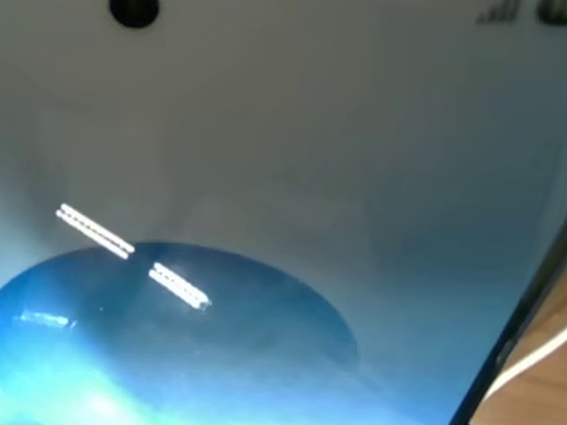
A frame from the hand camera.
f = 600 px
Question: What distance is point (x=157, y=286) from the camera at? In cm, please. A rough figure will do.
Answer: 7 centimetres.

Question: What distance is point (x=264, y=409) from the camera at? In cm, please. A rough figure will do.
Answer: 8 centimetres.

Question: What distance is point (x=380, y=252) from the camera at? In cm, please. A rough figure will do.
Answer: 7 centimetres.

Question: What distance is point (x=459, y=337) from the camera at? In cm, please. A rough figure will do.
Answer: 7 centimetres.

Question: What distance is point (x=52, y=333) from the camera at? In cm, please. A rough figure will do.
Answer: 7 centimetres.

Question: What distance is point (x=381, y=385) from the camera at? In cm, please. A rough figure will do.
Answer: 8 centimetres.

